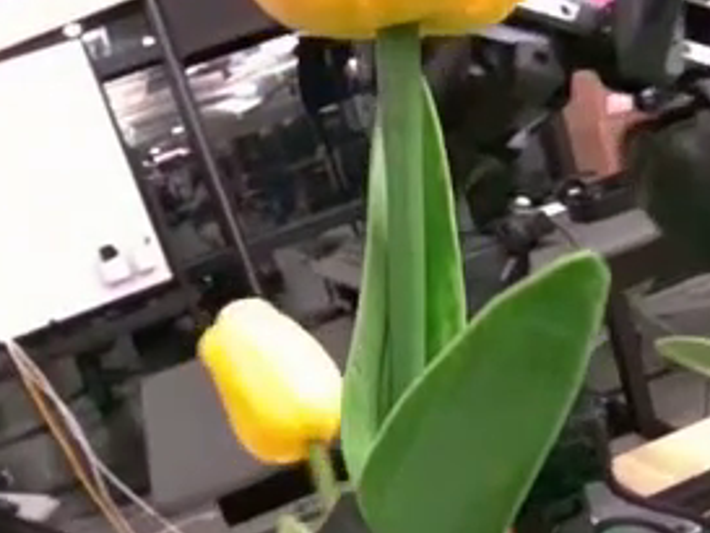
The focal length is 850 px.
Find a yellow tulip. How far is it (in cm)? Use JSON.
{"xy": [276, 375], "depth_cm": 22.1}
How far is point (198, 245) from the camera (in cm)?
328.1
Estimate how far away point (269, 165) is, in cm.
326.7
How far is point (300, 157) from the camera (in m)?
3.28
